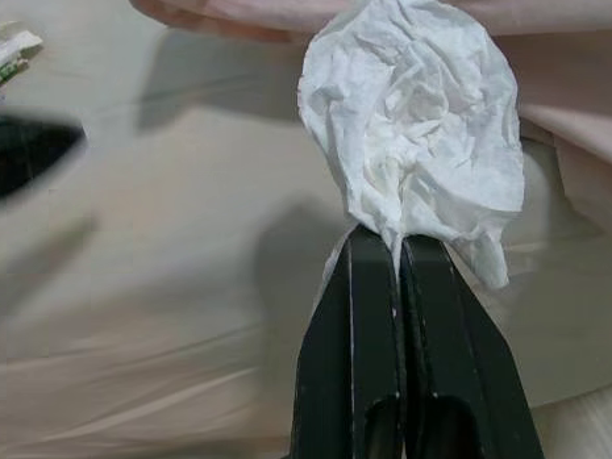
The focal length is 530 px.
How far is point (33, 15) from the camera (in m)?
0.294
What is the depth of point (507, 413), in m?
0.066
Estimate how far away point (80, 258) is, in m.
0.205
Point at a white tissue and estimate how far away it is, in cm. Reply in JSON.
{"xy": [409, 86], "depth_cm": 11.4}
